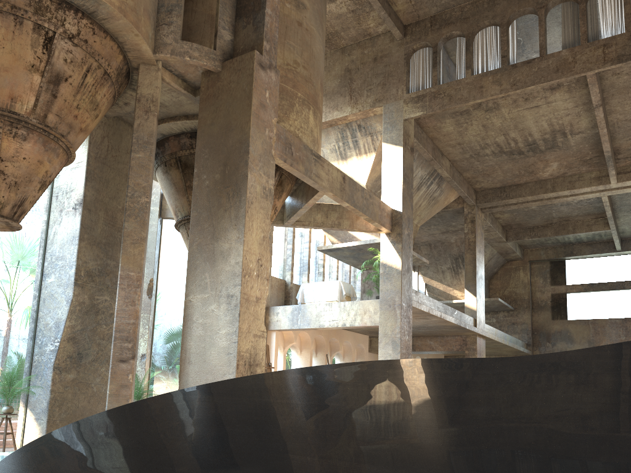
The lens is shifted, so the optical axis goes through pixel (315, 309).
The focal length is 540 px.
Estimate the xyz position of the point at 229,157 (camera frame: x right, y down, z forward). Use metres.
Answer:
(-1.27, -2.24, 7.99)

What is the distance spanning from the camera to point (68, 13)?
7.04 metres

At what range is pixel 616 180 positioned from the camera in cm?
1786

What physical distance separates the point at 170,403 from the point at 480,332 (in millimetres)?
19671

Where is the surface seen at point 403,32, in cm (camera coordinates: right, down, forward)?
(242, -757, 1481)

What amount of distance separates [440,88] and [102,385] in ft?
35.6

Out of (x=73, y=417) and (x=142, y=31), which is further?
(x=73, y=417)

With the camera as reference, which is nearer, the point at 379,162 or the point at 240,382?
the point at 240,382

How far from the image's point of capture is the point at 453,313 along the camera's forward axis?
17954 millimetres

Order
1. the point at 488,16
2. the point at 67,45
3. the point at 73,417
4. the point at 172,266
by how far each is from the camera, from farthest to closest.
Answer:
the point at 172,266, the point at 488,16, the point at 73,417, the point at 67,45

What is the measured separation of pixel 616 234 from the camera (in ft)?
77.3

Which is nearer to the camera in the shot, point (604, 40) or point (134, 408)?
point (134, 408)

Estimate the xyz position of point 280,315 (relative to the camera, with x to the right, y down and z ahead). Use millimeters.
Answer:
(-1036, 159, 16107)

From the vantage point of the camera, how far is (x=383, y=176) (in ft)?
47.5

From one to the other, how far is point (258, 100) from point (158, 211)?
244 inches

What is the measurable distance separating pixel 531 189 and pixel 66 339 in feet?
54.4

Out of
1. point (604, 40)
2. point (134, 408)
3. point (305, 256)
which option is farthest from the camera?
point (305, 256)

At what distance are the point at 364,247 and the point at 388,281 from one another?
3.63m

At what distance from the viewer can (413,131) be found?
15006mm

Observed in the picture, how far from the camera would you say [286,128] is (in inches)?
412

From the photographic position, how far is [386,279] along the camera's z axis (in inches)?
550

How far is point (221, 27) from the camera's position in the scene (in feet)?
27.7

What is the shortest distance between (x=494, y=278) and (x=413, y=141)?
15.9 meters
